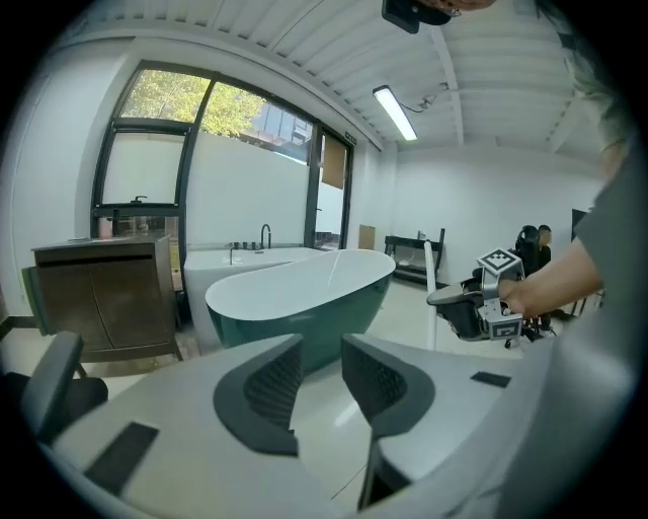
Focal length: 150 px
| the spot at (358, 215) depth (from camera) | 4313 millimetres |
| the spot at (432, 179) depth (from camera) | 3816 millimetres |
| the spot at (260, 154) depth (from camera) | 2427 millimetres |
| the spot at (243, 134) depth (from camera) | 2099 millimetres |
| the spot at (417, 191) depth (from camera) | 4161 millimetres |
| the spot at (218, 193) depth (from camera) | 2067 millimetres |
